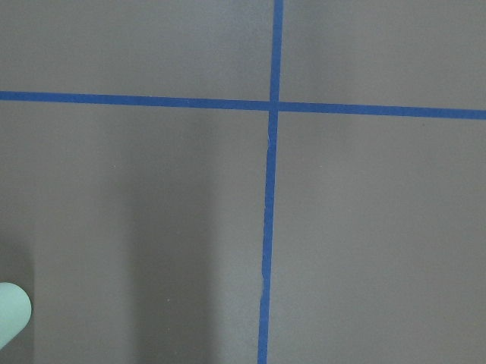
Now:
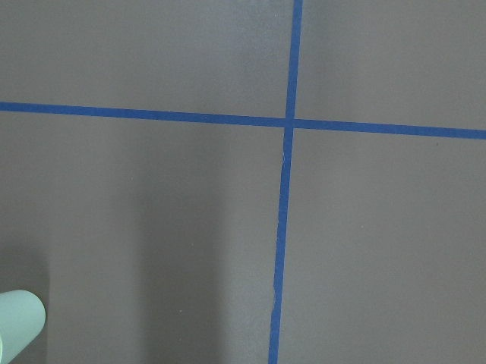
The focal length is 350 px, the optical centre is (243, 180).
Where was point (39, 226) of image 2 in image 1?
[21, 218]
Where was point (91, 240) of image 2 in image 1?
[75, 230]
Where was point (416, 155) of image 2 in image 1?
[403, 135]
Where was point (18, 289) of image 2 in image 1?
[3, 282]
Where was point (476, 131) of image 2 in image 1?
[464, 110]
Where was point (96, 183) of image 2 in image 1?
[77, 173]
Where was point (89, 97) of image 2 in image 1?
[68, 84]
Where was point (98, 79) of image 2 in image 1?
[76, 65]
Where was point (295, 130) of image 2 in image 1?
[279, 113]
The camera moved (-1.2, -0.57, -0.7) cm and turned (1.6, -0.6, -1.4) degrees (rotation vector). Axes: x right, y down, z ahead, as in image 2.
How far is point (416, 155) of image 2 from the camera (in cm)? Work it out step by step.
Match in image 1: (403, 135)
Lens distortion: small
With the camera's turn undone = (403, 135) rotated by (-1.6, 0.6, 1.4) degrees = (408, 149)
Parallax in x = 408 − 416 = -8 px, too small to triangulate
Estimated depth ≈ 38.3 cm
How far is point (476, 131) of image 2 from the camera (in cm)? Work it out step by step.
Match in image 1: (464, 110)
Lens distortion: small
With the camera's turn undone = (464, 110) rotated by (-1.6, 0.6, 1.4) degrees = (470, 125)
Parallax in x = 470 − 476 = -6 px, too small to triangulate
Estimated depth ≈ 38.1 cm
